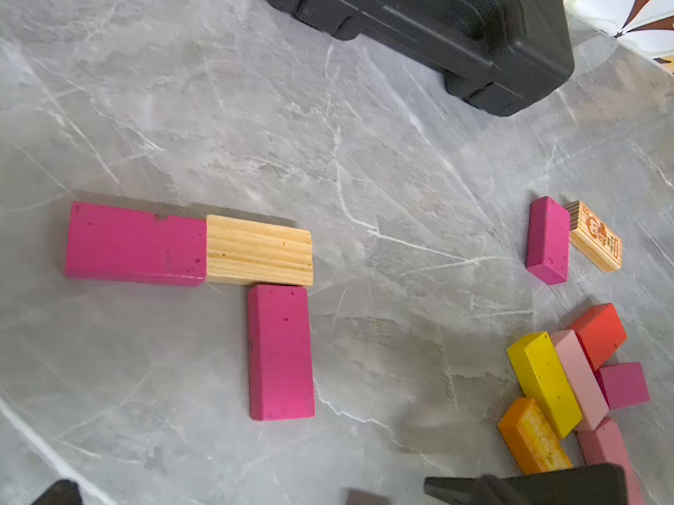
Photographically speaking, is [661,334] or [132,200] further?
[661,334]

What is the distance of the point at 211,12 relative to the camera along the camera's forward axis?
257mm

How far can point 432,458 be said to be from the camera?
26.6cm

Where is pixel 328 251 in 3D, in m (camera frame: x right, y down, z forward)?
(-0.007, -0.001, 0.260)

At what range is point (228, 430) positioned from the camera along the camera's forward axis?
7.88 inches

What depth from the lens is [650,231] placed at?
19.80 inches

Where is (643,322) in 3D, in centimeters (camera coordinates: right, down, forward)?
(27.3, 6.0, 44.4)

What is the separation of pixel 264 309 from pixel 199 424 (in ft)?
0.19

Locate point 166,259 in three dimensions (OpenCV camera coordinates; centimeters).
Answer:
(-7.8, 0.3, 18.9)

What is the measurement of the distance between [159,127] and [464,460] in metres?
0.25

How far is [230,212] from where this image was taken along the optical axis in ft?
0.76

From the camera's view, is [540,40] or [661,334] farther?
[661,334]

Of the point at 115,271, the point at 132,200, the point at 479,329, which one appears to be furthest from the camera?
the point at 479,329

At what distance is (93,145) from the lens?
197 mm

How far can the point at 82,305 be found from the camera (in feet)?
0.58

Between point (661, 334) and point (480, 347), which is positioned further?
point (661, 334)

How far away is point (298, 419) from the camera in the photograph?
0.729ft

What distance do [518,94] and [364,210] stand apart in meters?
0.16

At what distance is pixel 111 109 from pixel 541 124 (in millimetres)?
381

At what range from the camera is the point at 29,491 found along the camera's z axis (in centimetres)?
15.1

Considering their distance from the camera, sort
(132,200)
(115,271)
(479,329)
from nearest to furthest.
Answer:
(115,271)
(132,200)
(479,329)

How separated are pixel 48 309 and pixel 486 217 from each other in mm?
300

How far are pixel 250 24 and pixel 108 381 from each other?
0.700 feet
